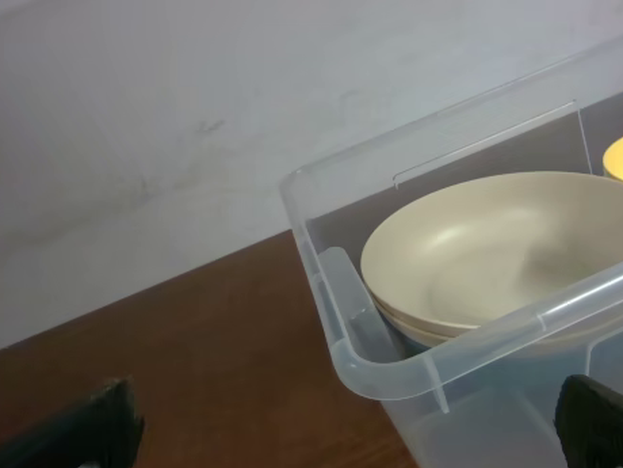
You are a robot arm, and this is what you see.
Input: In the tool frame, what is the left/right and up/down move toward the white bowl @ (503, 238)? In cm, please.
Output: 13.1 centimetres to the right; 9.0 centimetres down
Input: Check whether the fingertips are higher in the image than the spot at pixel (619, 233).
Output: No
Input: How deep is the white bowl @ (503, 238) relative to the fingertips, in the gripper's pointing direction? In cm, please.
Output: About 27.5 centimetres
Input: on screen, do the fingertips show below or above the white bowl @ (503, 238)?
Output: Below
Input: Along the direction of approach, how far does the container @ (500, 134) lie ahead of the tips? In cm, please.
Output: About 34.3 centimetres
